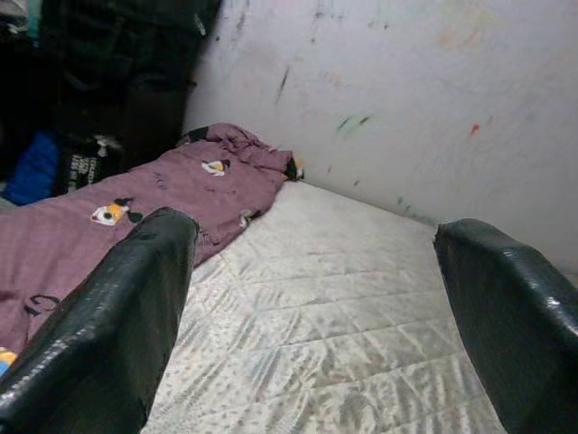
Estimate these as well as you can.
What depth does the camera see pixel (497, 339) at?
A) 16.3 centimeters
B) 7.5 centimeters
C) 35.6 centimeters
B
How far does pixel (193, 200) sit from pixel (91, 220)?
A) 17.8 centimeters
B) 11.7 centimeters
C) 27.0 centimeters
C
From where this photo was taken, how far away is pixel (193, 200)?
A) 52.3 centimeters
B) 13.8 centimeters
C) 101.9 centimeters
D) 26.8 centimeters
C
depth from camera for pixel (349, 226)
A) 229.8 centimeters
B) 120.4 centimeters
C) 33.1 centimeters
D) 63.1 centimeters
B
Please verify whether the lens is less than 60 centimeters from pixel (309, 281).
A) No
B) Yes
A
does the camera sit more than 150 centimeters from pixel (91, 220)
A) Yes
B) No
B
